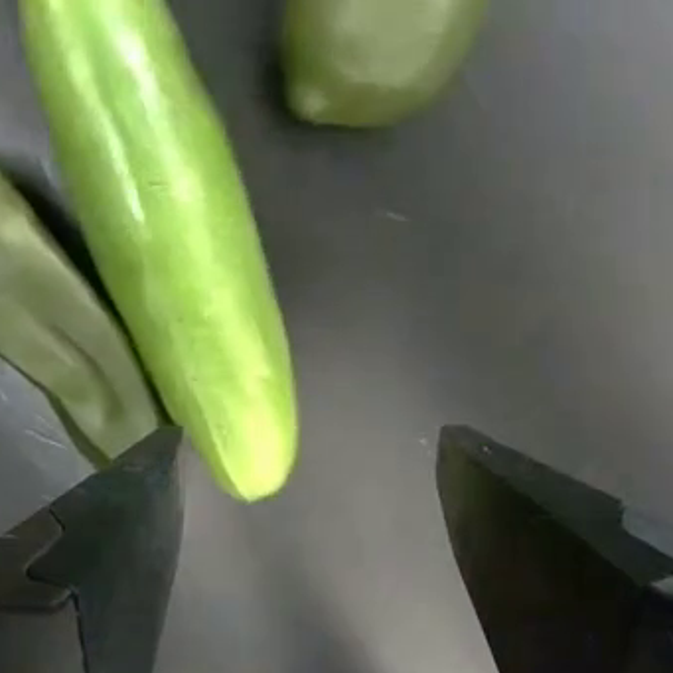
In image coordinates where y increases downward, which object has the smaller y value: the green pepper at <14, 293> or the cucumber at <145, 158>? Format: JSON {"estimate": "the cucumber"}
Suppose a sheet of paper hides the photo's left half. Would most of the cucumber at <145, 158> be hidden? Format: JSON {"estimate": "yes"}
